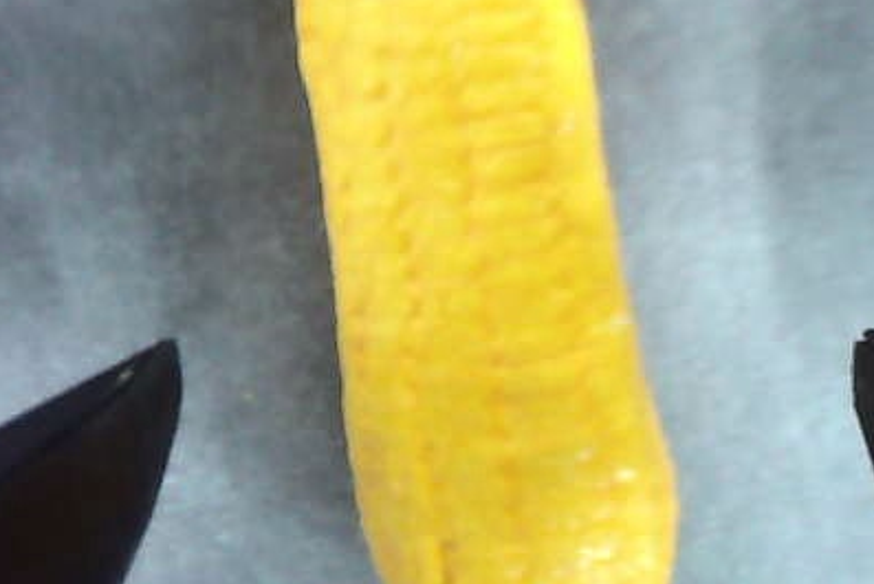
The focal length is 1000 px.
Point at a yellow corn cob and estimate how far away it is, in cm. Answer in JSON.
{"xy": [511, 463], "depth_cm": 12.4}
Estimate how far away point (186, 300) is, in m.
0.16
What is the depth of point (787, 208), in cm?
16.9
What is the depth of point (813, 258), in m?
0.17
